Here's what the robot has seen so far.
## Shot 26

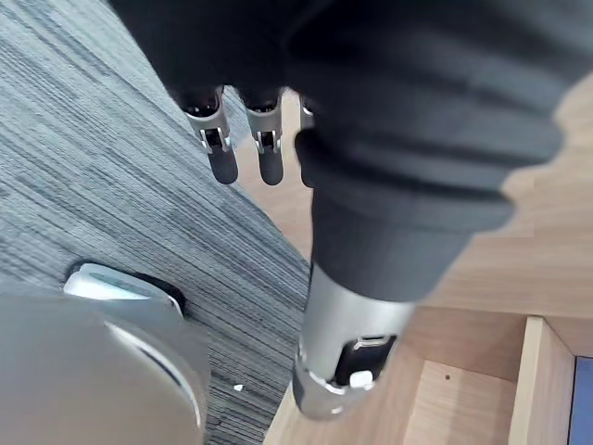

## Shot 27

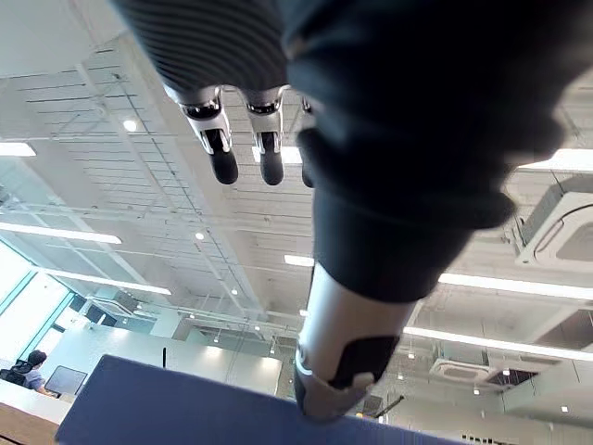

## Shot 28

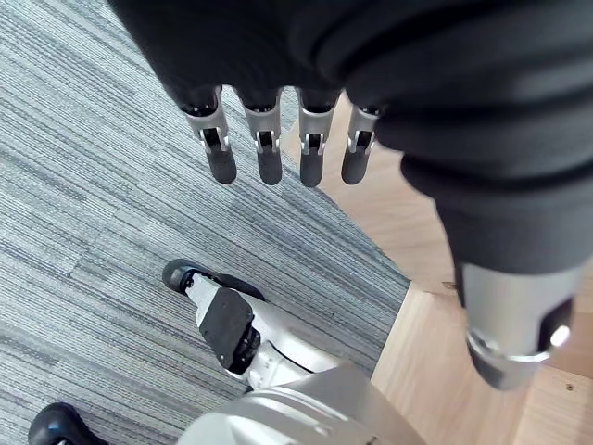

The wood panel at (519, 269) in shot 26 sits 0.338 metres from the camera.
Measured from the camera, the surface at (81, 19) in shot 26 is 0.536 metres away.
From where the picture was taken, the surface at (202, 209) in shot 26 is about 0.612 metres away.
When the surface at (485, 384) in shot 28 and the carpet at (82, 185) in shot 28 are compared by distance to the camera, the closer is the carpet at (82, 185) in shot 28.
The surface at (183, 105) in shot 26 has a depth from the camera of 0.091 metres.
